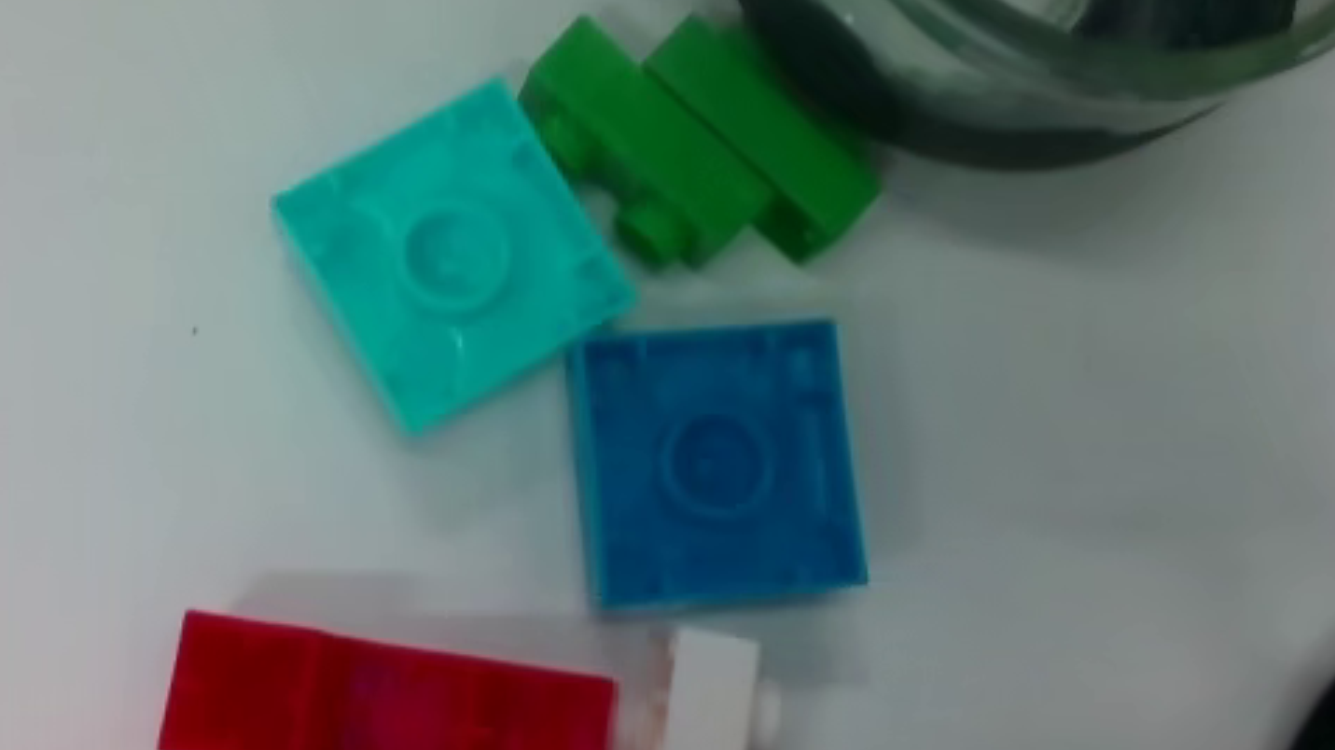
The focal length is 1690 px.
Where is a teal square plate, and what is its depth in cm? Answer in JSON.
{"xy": [449, 247], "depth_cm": 19.6}
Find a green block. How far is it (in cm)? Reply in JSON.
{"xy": [692, 135], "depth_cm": 20.0}
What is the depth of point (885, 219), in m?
0.216
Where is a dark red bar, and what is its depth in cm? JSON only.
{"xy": [382, 712], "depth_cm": 18.4}
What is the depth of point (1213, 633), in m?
0.211
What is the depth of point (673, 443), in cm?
19.5
